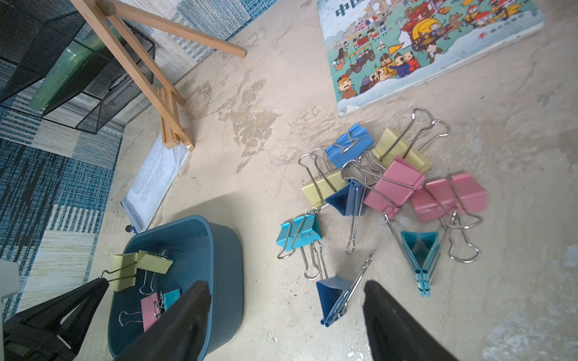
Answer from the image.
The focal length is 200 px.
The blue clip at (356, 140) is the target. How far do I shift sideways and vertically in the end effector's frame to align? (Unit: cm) 6.9 centimeters to the right / 2.9 centimeters up
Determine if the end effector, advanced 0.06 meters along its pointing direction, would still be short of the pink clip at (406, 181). yep
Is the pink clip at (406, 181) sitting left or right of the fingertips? right
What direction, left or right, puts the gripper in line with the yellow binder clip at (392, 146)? right
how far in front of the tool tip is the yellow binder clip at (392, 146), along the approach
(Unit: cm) 14.1 centimeters
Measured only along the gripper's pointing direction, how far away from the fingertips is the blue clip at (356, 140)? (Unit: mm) 136 millimeters
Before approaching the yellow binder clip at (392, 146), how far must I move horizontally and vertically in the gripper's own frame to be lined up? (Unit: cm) 10.9 centimeters to the right / 2.2 centimeters up
